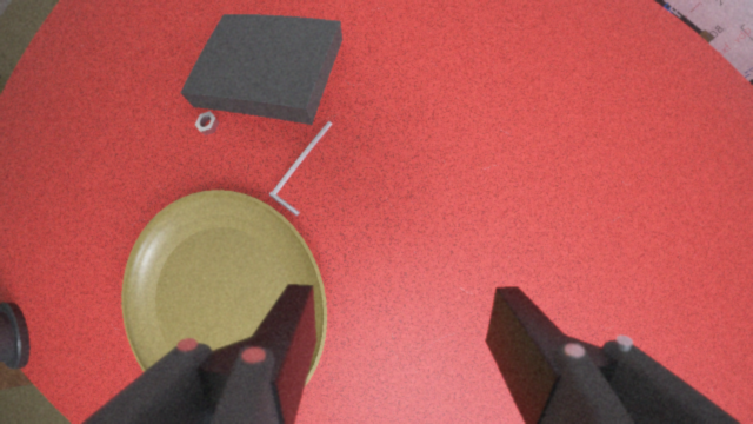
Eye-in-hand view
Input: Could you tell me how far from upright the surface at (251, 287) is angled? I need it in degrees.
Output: 90°
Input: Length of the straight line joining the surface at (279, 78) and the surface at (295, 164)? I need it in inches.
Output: 3.0 in
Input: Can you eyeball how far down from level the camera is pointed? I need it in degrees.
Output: 78°
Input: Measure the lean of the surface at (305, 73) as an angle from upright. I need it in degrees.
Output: 90°
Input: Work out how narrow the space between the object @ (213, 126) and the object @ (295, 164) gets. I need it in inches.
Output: 3.5 in
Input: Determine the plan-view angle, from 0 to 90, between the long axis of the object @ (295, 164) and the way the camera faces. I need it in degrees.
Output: 31°
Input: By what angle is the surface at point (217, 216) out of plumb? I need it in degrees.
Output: 67°
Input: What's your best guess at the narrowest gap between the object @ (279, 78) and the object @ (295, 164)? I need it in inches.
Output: 0.4 in
